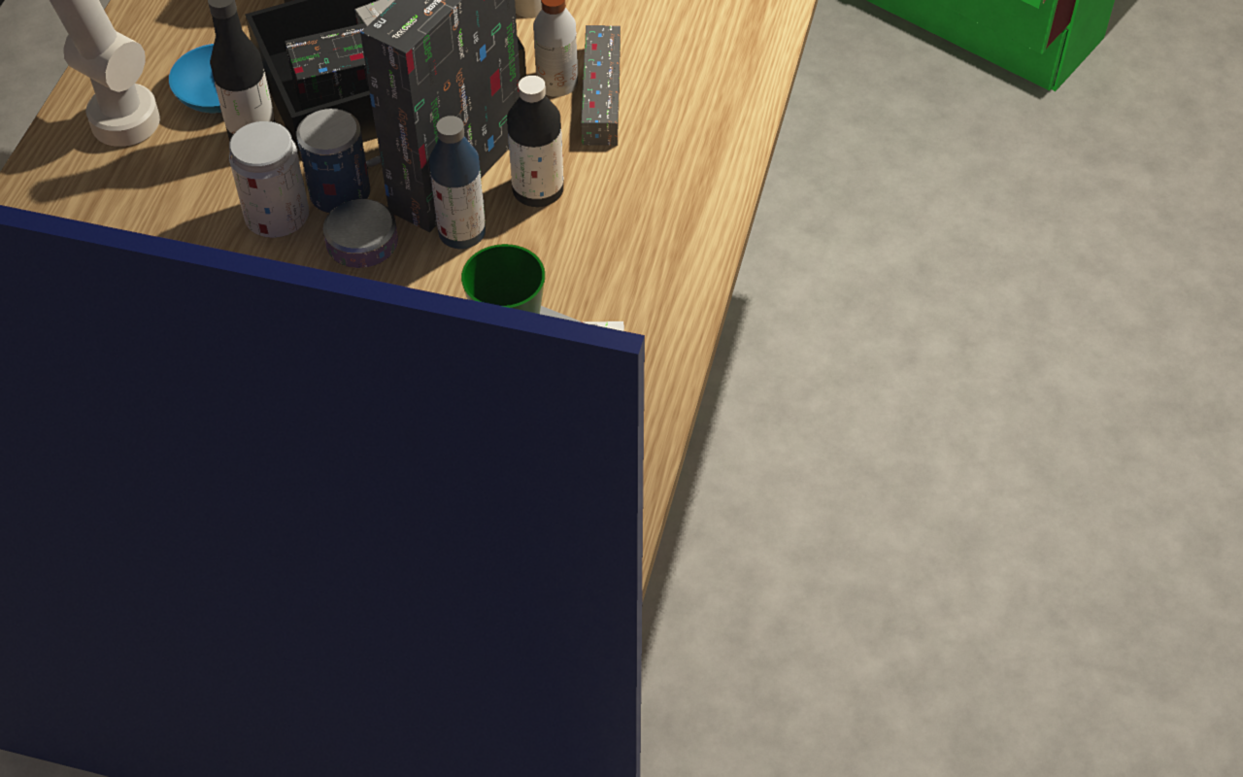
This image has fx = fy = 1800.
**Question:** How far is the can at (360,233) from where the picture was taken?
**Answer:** 2.10 m

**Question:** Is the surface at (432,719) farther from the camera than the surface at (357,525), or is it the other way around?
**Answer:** the surface at (432,719)

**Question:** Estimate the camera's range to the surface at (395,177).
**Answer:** 2.10 m

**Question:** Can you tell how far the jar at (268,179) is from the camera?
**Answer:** 2.05 m

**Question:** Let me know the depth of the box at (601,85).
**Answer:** 2.23 m

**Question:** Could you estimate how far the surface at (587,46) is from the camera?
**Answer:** 2.28 m

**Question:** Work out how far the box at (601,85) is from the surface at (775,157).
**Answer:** 1.04 m

